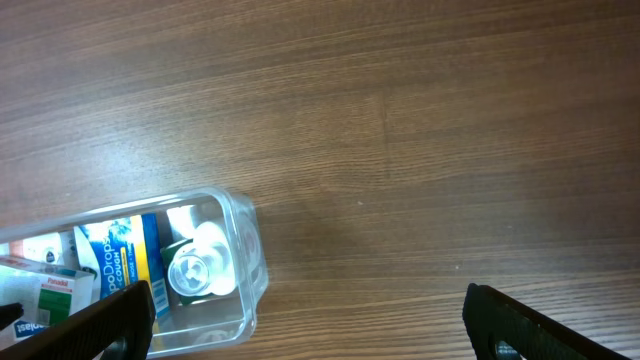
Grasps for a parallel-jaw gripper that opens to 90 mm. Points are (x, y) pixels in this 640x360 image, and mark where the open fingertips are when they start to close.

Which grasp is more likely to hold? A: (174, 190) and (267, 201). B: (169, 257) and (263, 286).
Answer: B

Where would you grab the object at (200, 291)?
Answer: [[163, 269], [255, 229]]

